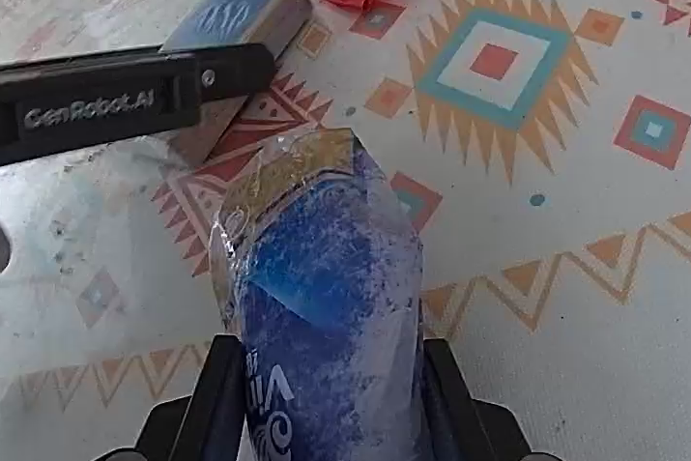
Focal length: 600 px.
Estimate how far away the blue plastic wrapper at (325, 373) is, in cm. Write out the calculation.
True size: about 3.0 cm
Endpoints: (249, 378), (420, 368)
Size in pixels = sqrt((420 - 249)^2 + (378 - 368)^2) = 171 px
Depth = focal length * true size / size in pixels = 600 * 3.0 / 171 = 10.5 cm
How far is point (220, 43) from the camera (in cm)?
22.2
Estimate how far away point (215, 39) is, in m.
0.225
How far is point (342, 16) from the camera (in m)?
0.230
